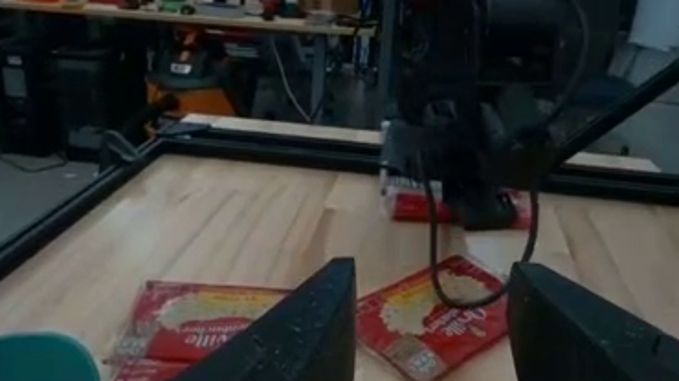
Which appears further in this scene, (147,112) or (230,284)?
(147,112)

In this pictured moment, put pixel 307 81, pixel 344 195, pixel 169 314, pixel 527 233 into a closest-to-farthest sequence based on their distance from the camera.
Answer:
pixel 169 314
pixel 527 233
pixel 344 195
pixel 307 81

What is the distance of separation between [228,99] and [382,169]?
232.8cm

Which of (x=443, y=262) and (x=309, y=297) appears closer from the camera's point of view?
(x=309, y=297)

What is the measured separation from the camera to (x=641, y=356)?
0.07 m

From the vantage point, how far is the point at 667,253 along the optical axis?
2.059 feet

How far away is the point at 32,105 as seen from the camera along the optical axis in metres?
2.98

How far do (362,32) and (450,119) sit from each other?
2.47m

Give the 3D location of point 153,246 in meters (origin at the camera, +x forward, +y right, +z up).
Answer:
(0.604, -0.183, -0.055)

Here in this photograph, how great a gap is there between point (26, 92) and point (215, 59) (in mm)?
903

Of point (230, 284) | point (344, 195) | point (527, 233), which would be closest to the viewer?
point (230, 284)

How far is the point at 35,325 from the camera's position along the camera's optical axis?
48.3 centimetres

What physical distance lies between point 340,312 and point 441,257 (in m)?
0.53

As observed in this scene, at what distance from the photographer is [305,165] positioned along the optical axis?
81.8 centimetres

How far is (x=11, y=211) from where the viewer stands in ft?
8.36

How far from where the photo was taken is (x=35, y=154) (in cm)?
309.8

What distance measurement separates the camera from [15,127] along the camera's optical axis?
3071 mm

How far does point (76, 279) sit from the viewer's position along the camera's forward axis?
0.55 meters

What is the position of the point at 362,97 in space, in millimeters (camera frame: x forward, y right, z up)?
(3385, 137, 528)

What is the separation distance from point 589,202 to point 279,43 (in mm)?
2904

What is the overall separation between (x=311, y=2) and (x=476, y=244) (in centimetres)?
265.3

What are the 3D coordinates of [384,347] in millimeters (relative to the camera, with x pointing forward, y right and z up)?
(467, 36, -123)
